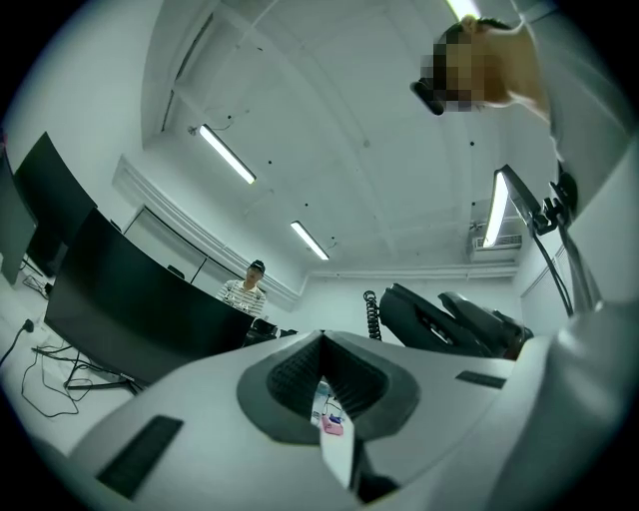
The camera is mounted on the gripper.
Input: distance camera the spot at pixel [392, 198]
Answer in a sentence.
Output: The camera is 7.6 ft from the spot at pixel [392, 198].
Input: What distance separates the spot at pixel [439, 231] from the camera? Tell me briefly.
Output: Depth: 8.0 ft.
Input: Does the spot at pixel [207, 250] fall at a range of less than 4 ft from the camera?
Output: No
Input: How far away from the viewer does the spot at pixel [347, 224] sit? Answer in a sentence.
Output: The depth is 10.4 ft.
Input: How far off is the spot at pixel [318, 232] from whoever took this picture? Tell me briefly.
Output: Roughly 12.1 ft from the viewpoint.
